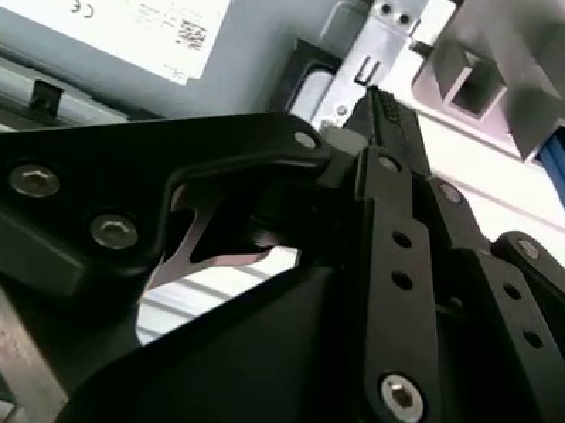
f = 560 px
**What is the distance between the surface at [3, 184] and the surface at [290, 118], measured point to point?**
Looks like 5.9 cm.

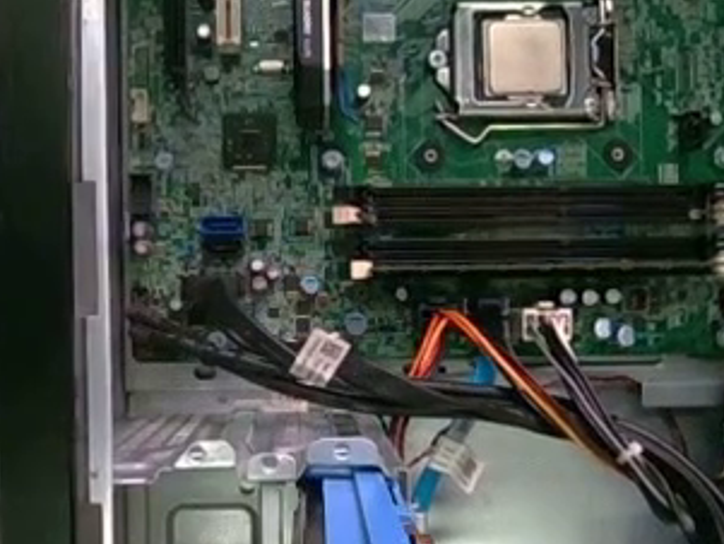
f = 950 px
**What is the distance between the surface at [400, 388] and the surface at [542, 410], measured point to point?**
Looks like 5.3 cm.

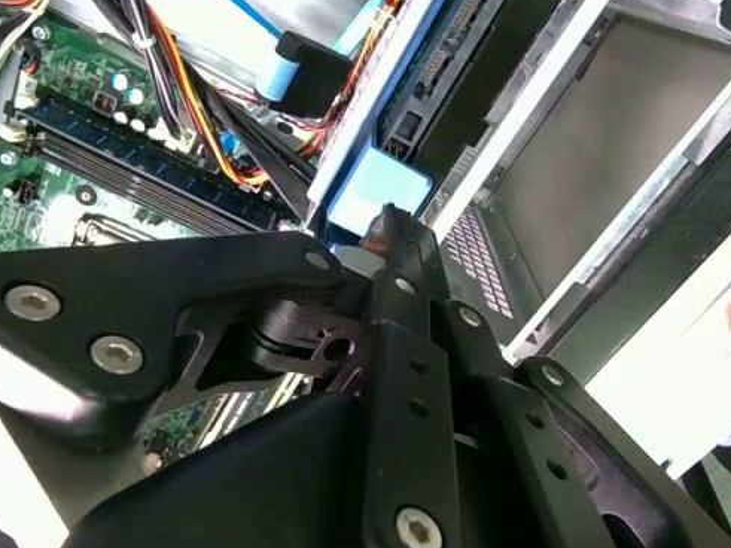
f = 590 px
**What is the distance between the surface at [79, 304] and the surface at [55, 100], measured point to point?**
Looks like 26.8 cm.

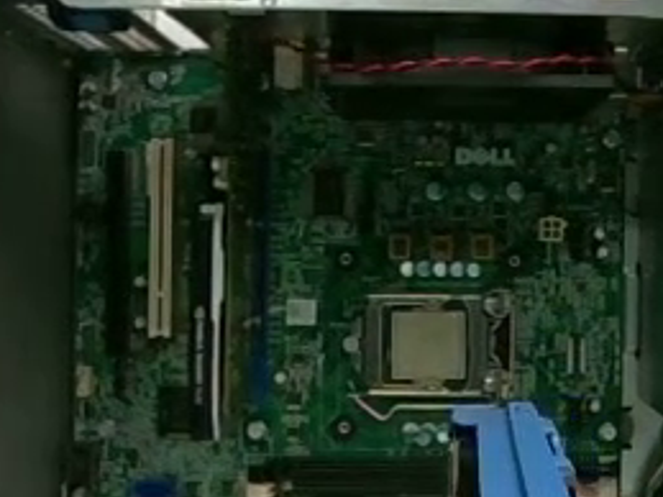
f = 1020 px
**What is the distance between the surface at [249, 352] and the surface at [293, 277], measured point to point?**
Looks like 4.3 cm.

